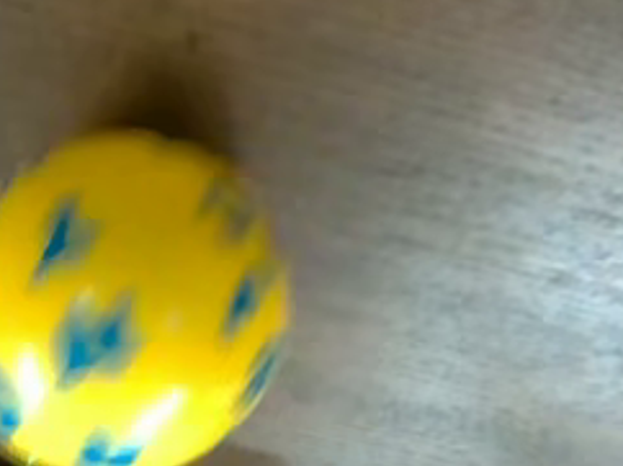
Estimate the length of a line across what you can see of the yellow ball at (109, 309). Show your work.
Real size ≈ 5.8 cm
Opposite edges: (21, 176), (205, 452)
Size in pixels = sqrt((205 - 21)^2 + (452 - 176)^2) = 332 px
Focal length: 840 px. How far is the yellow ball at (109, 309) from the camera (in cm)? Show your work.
Depth = focal length * real size / size in pixels = 840 * 5.8 / 332 = 14.7 cm
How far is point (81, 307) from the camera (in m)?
0.133
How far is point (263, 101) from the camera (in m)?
0.171
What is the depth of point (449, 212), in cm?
18.5
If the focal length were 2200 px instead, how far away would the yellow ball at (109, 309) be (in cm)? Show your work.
Depth = focal length * real size / size in pixels = 2200 * 5.8 / 332 = 38.4 cm
